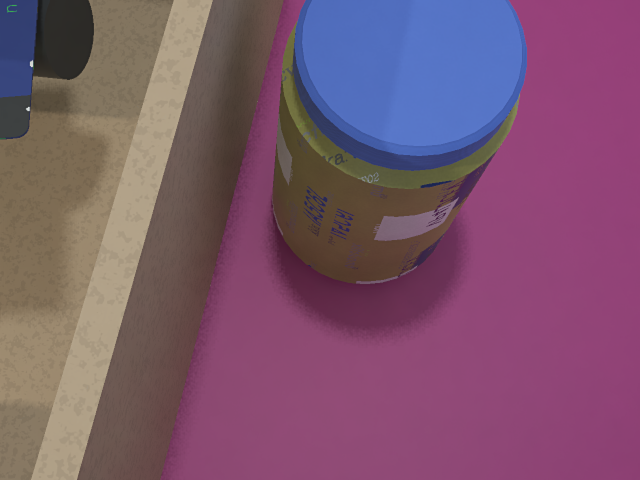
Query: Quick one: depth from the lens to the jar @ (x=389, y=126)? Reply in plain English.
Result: Roughly 26.7 centimetres.
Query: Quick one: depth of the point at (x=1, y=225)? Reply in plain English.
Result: Roughly 38.4 centimetres.
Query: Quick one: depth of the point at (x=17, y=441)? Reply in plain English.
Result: Roughly 36.0 centimetres.
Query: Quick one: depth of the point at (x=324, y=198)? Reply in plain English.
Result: Roughly 31.1 centimetres.
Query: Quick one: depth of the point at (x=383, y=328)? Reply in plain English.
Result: Roughly 38.6 centimetres.
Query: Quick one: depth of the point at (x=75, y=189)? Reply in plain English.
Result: Roughly 39.0 centimetres.
